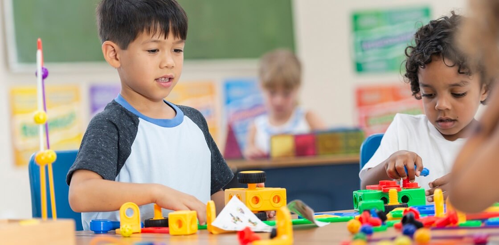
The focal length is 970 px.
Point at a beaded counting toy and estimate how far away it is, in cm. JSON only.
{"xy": [42, 120], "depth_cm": 149.9}
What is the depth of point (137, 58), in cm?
196.4
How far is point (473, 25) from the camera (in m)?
1.37
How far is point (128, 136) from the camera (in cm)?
192.8
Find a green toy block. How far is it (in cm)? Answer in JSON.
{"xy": [383, 196], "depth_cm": 178.9}
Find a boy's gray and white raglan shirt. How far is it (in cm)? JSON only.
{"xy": [152, 153], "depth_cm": 196.0}
